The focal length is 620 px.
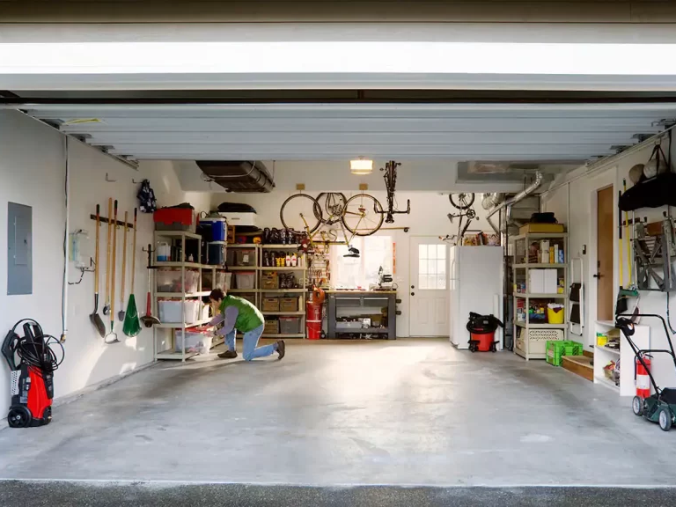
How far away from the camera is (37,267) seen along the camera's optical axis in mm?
5594

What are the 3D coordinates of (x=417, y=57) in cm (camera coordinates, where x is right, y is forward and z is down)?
(44, 343, -108)

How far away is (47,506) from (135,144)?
393cm

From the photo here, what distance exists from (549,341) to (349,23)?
6.58 m

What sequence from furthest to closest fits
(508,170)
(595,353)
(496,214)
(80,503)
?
(496,214) > (508,170) > (595,353) > (80,503)

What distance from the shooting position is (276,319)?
478 inches

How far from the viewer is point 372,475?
12.1 ft

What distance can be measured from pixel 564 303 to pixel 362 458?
19.2ft

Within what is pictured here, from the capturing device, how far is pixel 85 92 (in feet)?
15.6

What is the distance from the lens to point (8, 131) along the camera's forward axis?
16.7 feet

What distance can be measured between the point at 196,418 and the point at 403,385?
2.46 metres

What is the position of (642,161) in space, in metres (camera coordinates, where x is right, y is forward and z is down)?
(3.01, 6.08, -0.91)

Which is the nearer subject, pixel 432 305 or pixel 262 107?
pixel 262 107

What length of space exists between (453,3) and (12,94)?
325 cm

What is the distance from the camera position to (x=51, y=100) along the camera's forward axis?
14.6 ft

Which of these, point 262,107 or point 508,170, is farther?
point 508,170

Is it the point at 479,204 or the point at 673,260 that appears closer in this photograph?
the point at 673,260

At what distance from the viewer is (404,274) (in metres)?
12.3

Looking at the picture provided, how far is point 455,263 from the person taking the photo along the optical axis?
10641 millimetres

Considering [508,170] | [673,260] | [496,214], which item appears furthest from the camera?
[496,214]

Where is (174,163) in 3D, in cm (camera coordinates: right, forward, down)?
(-248, 961, -137)

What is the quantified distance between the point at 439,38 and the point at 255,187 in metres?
5.82

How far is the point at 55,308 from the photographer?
5914 mm
